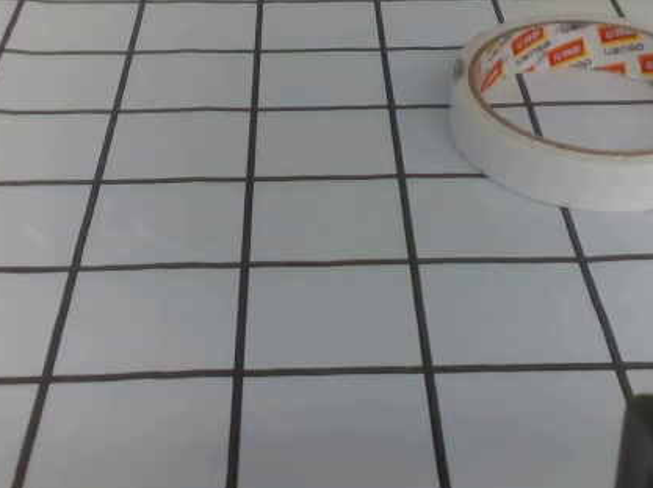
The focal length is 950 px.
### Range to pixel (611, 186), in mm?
Somewhere near 295 mm.

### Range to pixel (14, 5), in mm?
Somewhere near 413 mm.

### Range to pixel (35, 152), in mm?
Somewhere near 331 mm.

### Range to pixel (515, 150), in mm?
Somewhere near 301 mm.

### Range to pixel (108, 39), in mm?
Somewhere near 391 mm.

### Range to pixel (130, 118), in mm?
Somewhere near 347 mm.

